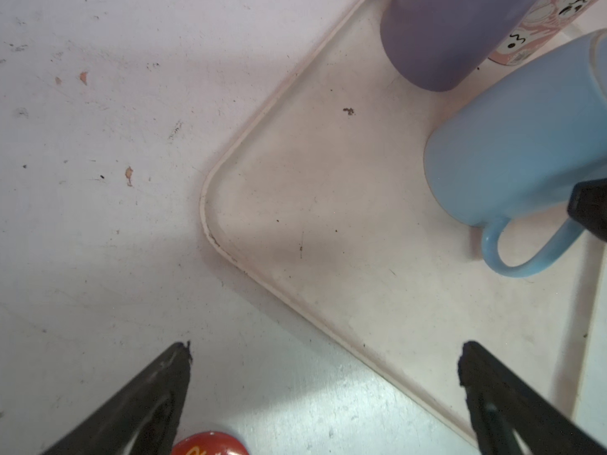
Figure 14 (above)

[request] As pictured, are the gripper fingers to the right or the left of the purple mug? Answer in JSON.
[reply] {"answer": "left"}
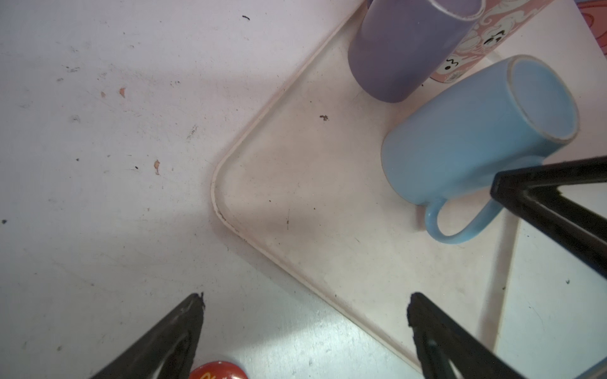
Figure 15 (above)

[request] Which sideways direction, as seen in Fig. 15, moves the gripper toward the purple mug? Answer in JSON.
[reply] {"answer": "right"}
